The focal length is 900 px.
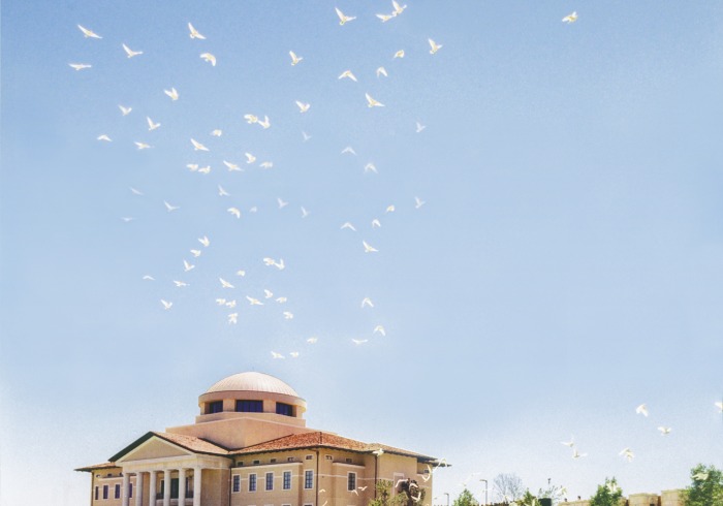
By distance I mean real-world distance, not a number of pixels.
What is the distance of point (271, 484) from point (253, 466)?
2.46m

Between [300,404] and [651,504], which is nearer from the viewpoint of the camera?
[651,504]

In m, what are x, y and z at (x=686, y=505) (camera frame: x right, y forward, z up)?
(21.96, 61.12, -17.07)

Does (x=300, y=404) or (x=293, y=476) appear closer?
(x=293, y=476)

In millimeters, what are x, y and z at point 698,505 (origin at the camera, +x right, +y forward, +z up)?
(22671, 60781, -16977)

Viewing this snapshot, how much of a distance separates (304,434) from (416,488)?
38.3 ft

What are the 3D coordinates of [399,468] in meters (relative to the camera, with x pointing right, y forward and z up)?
(2.73, 65.38, -15.57)

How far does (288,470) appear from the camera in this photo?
63031 millimetres

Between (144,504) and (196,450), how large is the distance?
28.7 feet

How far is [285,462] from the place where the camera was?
209ft

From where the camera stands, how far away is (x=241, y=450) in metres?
66.7

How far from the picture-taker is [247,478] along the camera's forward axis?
6562 centimetres

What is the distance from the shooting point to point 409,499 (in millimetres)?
58500

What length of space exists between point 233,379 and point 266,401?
146 inches

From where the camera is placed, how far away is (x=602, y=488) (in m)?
64.2

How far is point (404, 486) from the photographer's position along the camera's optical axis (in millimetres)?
59781

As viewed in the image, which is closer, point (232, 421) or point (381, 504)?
point (381, 504)

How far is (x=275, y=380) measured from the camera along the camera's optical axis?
74.6 meters

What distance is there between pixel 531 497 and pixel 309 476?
650 inches

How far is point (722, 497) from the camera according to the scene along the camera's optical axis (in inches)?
2432

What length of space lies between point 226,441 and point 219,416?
2750mm
